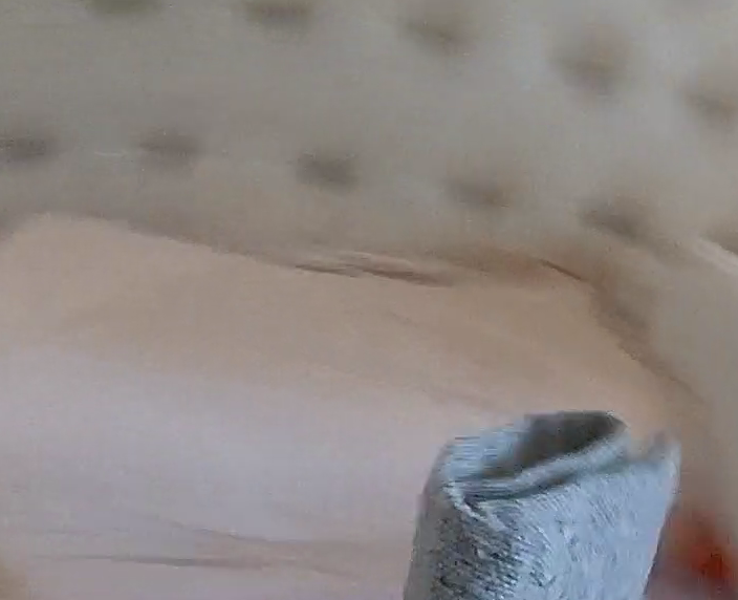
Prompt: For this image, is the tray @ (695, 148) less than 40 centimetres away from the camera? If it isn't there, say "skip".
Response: skip

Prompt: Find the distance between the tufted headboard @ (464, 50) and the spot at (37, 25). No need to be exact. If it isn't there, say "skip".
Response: Roughly 47 centimetres.

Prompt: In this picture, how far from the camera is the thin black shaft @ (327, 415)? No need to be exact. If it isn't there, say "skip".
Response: skip

